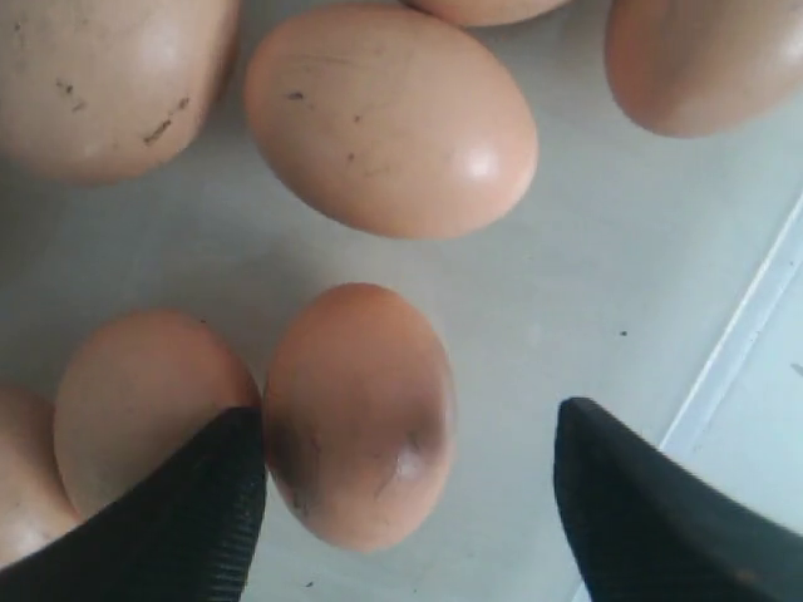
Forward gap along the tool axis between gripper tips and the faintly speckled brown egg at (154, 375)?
0.7 cm
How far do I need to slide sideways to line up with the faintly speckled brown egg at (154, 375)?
left 4.9 cm
